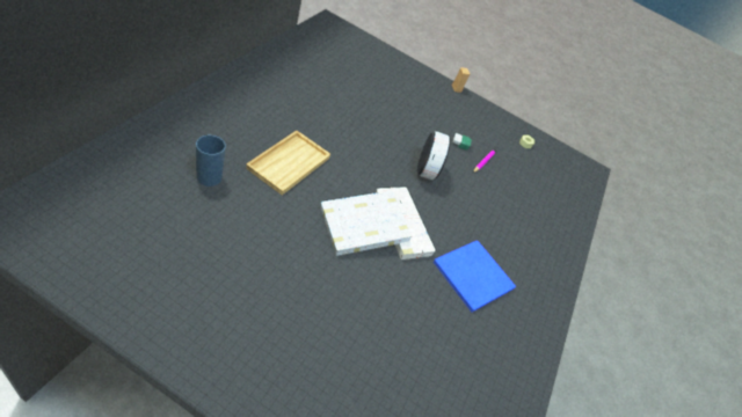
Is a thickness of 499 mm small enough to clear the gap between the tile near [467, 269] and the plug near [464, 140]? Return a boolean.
false
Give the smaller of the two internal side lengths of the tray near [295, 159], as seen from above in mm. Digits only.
71
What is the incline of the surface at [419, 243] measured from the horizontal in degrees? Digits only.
0
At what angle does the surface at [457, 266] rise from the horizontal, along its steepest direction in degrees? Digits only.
0
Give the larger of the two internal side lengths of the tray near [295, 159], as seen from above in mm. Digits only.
123
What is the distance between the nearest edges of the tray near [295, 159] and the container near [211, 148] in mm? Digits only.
43
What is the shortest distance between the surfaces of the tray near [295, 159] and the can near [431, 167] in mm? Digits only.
164
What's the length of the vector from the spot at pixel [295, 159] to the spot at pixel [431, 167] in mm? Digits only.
241
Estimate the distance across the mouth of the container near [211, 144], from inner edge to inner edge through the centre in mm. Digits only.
40
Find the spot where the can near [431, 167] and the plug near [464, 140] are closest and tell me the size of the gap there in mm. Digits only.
76
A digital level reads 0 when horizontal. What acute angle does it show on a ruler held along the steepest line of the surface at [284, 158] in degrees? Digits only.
0
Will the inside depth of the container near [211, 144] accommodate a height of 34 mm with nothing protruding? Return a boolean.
true
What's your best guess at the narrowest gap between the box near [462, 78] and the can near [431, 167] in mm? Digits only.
263
